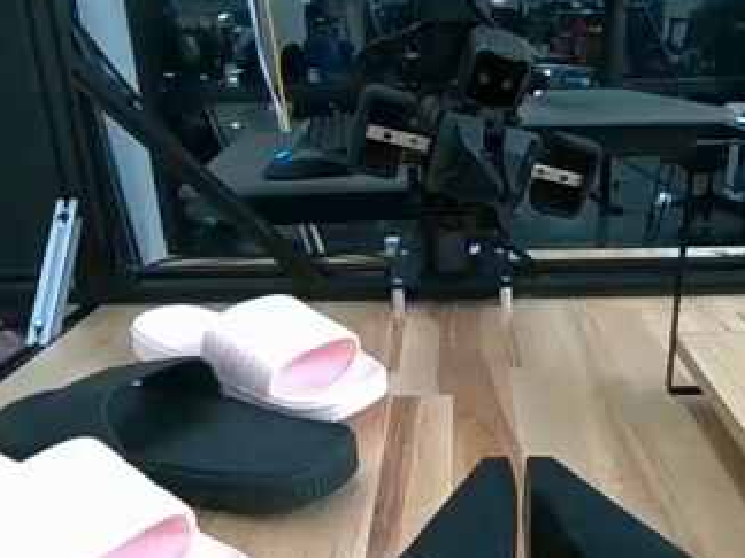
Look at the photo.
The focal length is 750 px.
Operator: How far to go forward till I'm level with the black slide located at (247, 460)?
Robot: 28.3 centimeters
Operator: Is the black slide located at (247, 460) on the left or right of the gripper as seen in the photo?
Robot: Left
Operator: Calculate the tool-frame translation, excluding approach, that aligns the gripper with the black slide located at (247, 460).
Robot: 13.0 centimeters left / 14.8 centimeters down
